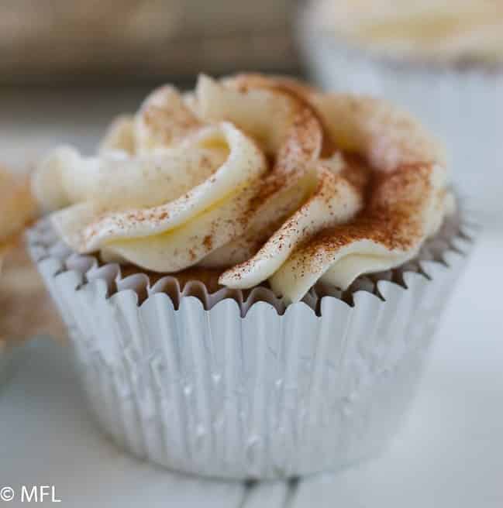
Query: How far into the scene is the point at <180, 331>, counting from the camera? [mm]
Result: Approx. 188 millimeters
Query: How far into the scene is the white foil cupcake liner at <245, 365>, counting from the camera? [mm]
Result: Approx. 190 millimeters
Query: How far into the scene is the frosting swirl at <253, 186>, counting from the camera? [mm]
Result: Approx. 198 millimeters
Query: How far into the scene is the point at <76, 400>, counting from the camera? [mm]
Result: Approx. 219 millimeters
